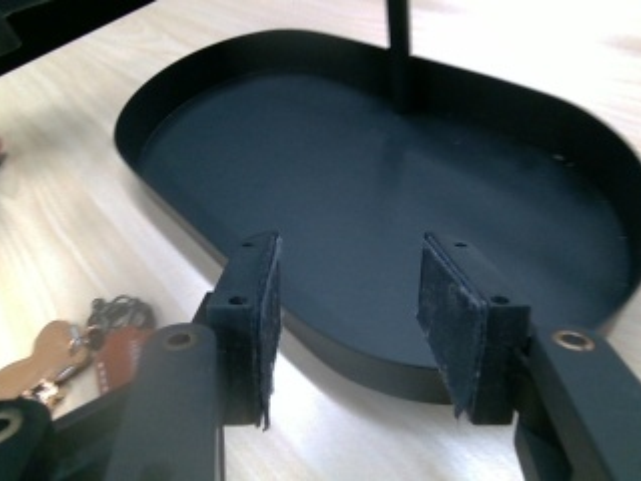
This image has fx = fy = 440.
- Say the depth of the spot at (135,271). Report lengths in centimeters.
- The camera is 21.8 cm from the spot at (135,271).
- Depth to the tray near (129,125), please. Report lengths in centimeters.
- I'd say 27.5 cm.
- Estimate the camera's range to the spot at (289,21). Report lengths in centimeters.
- 39.1 cm.
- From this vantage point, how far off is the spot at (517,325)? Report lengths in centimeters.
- Approximately 7.1 cm.
